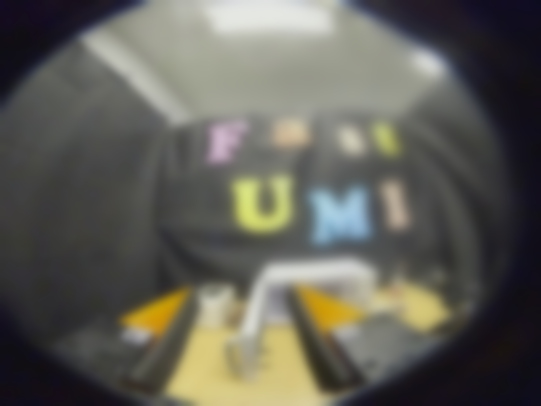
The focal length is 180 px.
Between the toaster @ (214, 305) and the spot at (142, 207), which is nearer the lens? The toaster @ (214, 305) is the nearer one.
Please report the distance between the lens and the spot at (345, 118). Around 118.9 cm.
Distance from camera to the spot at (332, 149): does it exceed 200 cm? Nope.
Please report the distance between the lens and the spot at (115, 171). About 70.2 cm.
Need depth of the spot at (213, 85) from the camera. About 212.6 cm from the camera.
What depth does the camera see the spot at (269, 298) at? Depth: 56.9 cm.
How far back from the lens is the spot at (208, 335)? About 49.6 cm from the camera.
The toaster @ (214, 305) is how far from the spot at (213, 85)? approx 302.4 cm
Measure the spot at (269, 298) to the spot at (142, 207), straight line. Looks like 90.4 cm.
